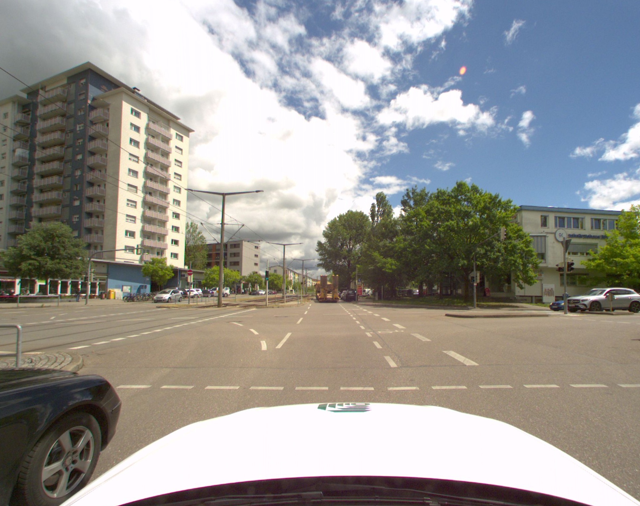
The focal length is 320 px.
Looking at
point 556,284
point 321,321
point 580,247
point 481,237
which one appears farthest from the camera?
point 580,247

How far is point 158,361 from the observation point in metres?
6.67

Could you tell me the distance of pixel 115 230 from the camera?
57.9 meters

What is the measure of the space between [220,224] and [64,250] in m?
24.2

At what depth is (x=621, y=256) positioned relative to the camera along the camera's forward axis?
30541 mm

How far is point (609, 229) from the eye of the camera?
35.1 meters

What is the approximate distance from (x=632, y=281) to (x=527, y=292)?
373 inches

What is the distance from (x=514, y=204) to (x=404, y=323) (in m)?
23.8

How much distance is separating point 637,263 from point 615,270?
1766mm

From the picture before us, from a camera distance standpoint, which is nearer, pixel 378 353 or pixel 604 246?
pixel 378 353

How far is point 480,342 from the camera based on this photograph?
8209 mm

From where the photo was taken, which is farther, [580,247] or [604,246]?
[580,247]

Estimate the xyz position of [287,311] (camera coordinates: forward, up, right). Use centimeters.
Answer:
(2303, -415, -234)

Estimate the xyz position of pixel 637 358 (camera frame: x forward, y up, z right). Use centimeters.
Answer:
(589, -208, 636)

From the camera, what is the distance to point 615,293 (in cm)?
1703

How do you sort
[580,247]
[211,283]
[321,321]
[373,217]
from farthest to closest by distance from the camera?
[373,217]
[211,283]
[580,247]
[321,321]

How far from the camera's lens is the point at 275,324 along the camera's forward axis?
44.5ft

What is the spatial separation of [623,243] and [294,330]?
42934 millimetres

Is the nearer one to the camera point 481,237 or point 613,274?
point 481,237

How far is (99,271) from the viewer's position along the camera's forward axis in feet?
170

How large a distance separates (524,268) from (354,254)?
4951 cm

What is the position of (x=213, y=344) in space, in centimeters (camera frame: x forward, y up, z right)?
(880, -248, -292)

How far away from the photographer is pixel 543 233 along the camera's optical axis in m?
33.5
